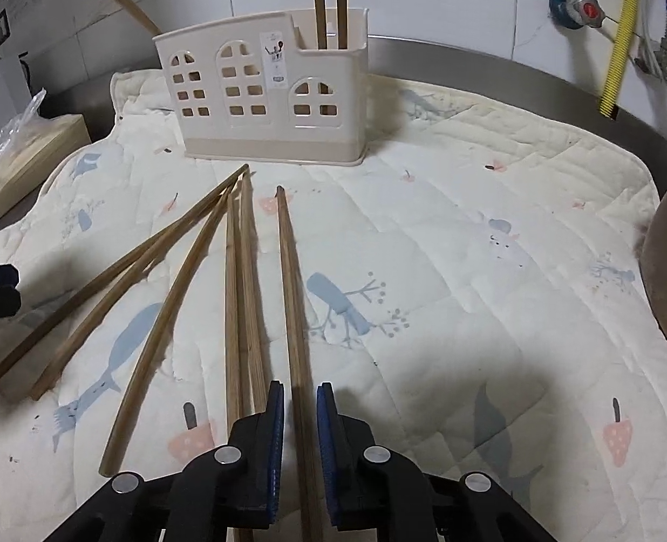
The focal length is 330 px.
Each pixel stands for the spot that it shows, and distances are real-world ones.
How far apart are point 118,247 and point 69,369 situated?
10.8 cm

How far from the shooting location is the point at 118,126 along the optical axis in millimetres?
397

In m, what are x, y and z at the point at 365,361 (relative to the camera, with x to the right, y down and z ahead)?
(0.015, 0.041, 0.149)

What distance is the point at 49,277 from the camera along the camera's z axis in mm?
194

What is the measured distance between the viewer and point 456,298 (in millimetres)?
178

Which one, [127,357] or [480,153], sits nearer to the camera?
[127,357]

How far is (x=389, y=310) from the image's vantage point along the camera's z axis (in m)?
0.171

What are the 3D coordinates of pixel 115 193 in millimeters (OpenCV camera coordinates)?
(-214, -84, 275)

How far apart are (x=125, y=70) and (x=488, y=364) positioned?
0.571 meters

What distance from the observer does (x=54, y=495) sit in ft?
0.279

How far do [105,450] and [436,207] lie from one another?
0.258 metres

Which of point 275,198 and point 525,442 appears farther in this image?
point 275,198

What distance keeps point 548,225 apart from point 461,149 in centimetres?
12.4

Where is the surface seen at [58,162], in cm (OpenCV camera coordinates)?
(-43.3, -19.5, 38.1)

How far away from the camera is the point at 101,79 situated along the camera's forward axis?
1.252 ft

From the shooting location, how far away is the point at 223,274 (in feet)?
0.621

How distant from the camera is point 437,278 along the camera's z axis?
7.44 inches

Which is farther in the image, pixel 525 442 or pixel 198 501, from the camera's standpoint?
pixel 525 442

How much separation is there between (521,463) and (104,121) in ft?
2.223

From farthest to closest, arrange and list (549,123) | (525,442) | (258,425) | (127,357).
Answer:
(549,123) > (127,357) > (525,442) > (258,425)

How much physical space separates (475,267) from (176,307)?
18.0cm

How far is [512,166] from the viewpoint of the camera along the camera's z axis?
299 millimetres

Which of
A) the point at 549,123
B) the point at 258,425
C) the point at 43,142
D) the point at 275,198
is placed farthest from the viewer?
the point at 43,142
